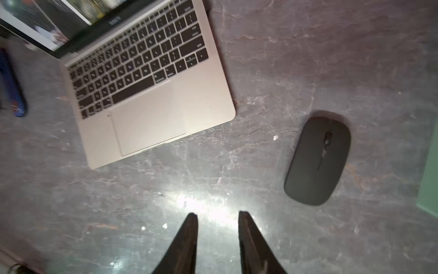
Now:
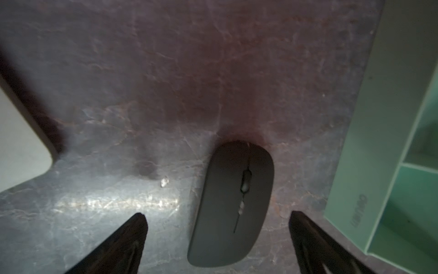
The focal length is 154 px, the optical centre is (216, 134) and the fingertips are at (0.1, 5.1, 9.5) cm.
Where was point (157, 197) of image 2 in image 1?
[270, 146]
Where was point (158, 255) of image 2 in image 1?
[264, 184]
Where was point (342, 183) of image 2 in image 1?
[432, 168]
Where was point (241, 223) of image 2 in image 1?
[324, 166]
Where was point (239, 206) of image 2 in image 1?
[322, 152]
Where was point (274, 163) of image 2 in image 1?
[352, 139]
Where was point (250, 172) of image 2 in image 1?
[331, 133]
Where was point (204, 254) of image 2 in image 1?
[296, 186]
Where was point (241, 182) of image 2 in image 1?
[324, 137]
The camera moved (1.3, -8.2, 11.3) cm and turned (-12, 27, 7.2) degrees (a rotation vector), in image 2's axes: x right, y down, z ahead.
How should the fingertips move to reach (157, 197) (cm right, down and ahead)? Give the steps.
In image 1: (270, 146)
Lens distortion: small
With the camera's turn undone = (270, 146) rotated by (12, -27, -7.2) degrees = (194, 111)
Parallax in y = 111 - 197 = -86 px
Pixels from centre = 111 - 134 = -23 px
Depth = (focal length · move down - pixels from centre · move ahead) / parallax = (154 · (-8.2) - (-23) · 11.3) / (-86) = (-1262.8 - (-259.9)) / (-86) = -1002.9 / (-86) = 11.7 cm
Right of the camera ≈ -4.4 cm
Down from the camera ≈ 4.4 cm
Offset = (right, down, depth) - fingertips = (-4.4, 4.4, 11.7) - (0.1, 5.1, 9.5) = (-4.5, -0.7, 2.2) cm
Between the fingers? no
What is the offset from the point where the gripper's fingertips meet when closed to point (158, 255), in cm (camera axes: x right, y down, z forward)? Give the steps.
In image 1: (264, 184)
Lens distortion: small
With the camera's turn undone = (264, 184) rotated by (12, -27, -7.2) degrees = (193, 147)
Parallax in y = 147 - 255 = -108 px
Pixels from centre = 147 - 134 = 13 px
Depth = (focal length · move down - pixels from centre · move ahead) / parallax = (154 · (-8.2) - 13 · 11.3) / (-108) = (-1262.8 - 146.9) / (-108) = -1409.7 / (-108) = 13.1 cm
Right of the camera ≈ -4.9 cm
Down from the camera ≈ 9.6 cm
Offset = (right, down, depth) - fingertips = (-4.9, 9.6, 13.1) - (0.1, 5.1, 9.5) = (-5.0, 4.5, 3.6) cm
Between the fingers? no
